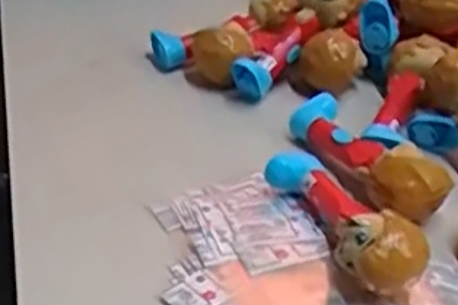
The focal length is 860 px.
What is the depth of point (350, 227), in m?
0.48
